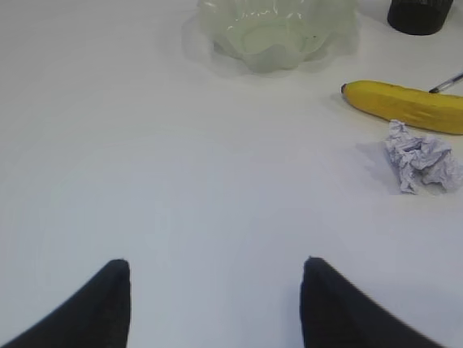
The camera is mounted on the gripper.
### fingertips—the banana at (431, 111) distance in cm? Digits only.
41.6

